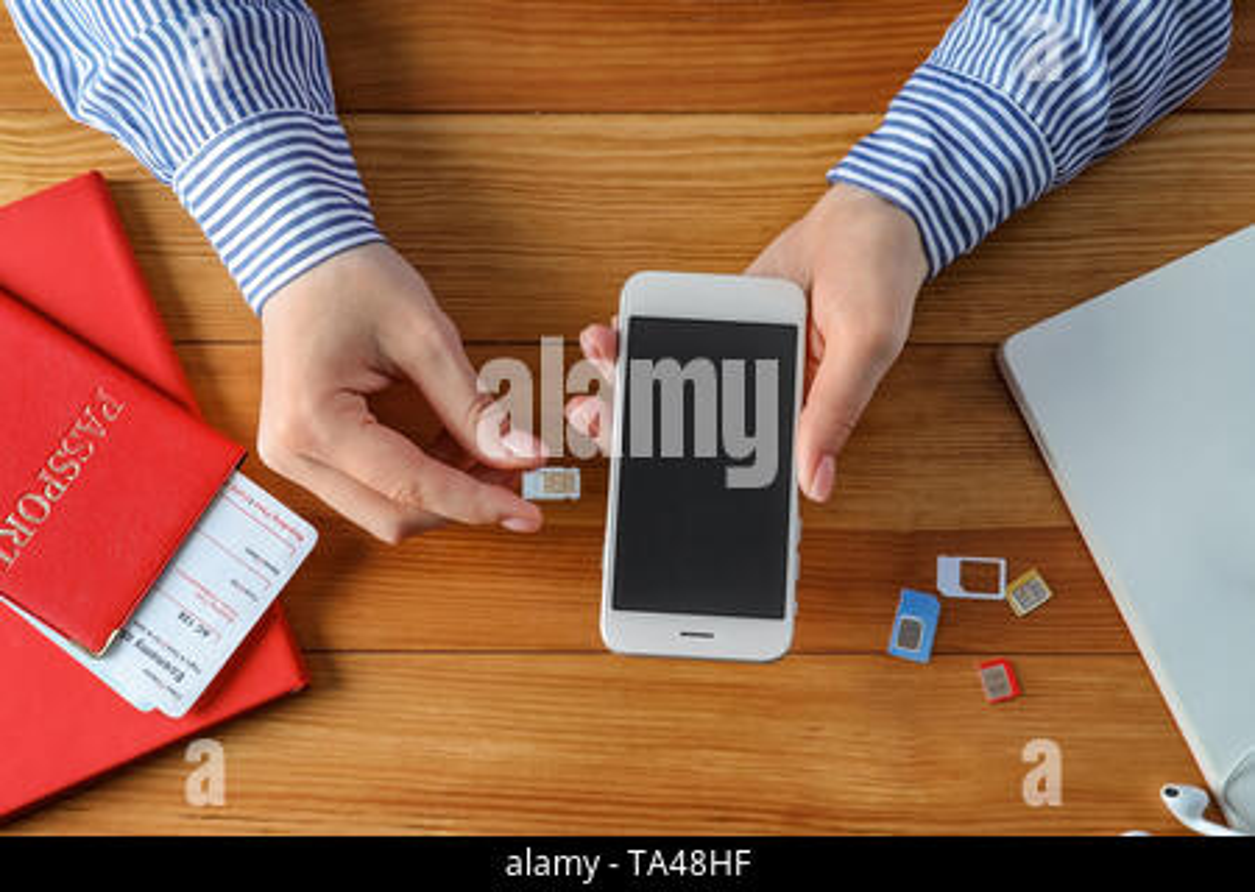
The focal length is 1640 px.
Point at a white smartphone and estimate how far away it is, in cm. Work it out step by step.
Pixel: (704, 469)
Endpoints: (695, 656), (715, 277)
Apparent size = sqrt((715 - 695)^2 + (656 - 277)^2) = 380 px
Physical size: about 13.7 cm
Distance = focal length * physical size / apparent size = 1640 * 13.7 / 380 = 59.1 cm
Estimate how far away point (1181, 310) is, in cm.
62.2
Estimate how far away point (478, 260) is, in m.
0.63
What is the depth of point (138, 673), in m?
0.60
